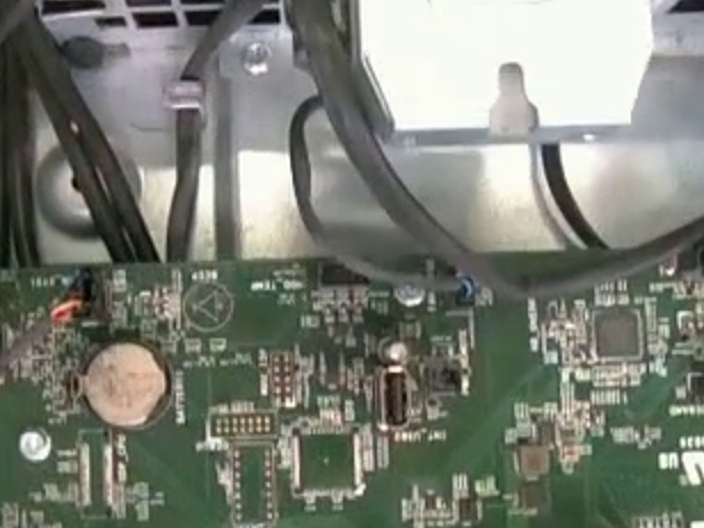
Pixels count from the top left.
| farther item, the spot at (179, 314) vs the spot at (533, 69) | The spot at (179, 314) |
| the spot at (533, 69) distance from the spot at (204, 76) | 12 cm |
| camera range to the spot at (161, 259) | 24 cm |
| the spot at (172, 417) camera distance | 22 cm |
